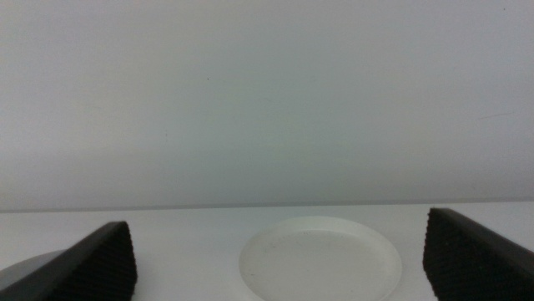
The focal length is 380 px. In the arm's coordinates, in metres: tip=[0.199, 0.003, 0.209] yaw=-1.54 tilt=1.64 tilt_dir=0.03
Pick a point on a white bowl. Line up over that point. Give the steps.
White bowl: at (321, 259)
Spot straight below the gripper: below the image
Error right in the image ≈ 0.053 m
Error up in the image ≈ 0.318 m
Image right, in the arm's axes = (cos(yaw), sin(yaw)) = (cos(-1.54), sin(-1.54)) = (0.031, -1.000)
Image up, in the arm's axes = (-sin(yaw), cos(yaw)) = (1.000, 0.031)
Move = error right · image right + error up · image up = 0.053 · (0.031, -1.000) + 0.318 · (1.000, 0.031) = (0.320, -0.043) m
New position = tip + move = (0.199, 0.003) + (0.320, -0.043) = (0.519, -0.040) m
Distance to move = √(0.320² + (-0.043)²) = 0.323 m
Lined up already (within 0.02 m)? 0.323 ≥ 0.02, so no
